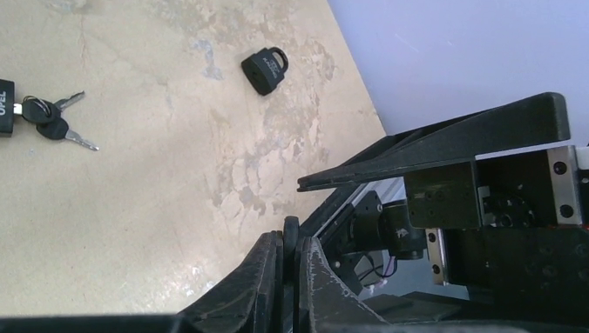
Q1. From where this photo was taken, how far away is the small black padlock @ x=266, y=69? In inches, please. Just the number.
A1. 21.0

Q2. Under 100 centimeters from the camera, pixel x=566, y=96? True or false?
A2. true

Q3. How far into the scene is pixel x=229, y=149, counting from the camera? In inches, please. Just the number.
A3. 19.4

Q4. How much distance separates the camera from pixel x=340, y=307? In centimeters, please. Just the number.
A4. 7.6

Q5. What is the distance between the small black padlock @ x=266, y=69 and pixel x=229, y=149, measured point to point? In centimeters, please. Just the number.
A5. 13.0

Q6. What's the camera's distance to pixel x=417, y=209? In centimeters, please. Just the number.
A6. 20.7

